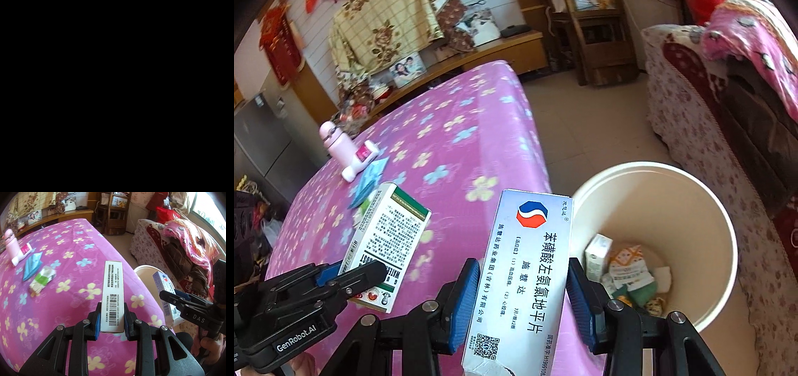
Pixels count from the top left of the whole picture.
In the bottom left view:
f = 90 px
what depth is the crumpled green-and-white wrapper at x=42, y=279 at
16.8 cm

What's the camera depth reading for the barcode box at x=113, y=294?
10.7 cm

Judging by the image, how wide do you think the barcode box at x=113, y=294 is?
2.7 cm

